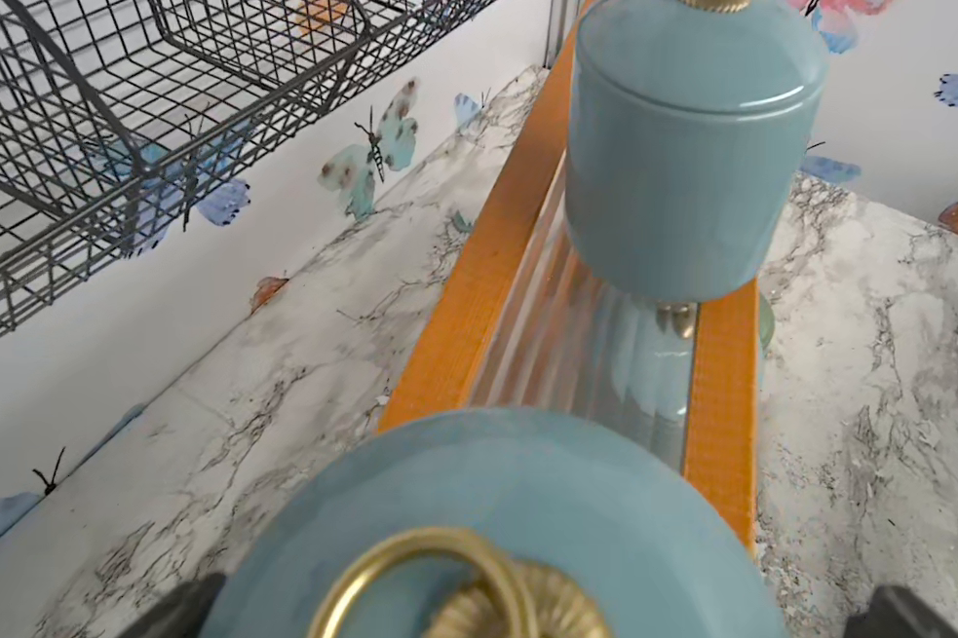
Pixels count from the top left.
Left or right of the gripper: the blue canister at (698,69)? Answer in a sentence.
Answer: Compared with the jaws, the blue canister at (698,69) is off to the right.
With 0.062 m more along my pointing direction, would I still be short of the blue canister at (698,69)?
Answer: yes
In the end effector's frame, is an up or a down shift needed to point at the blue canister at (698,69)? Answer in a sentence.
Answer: In the gripper's own frame, pointing straight at the blue canister at (698,69) requires the gripper to move up.
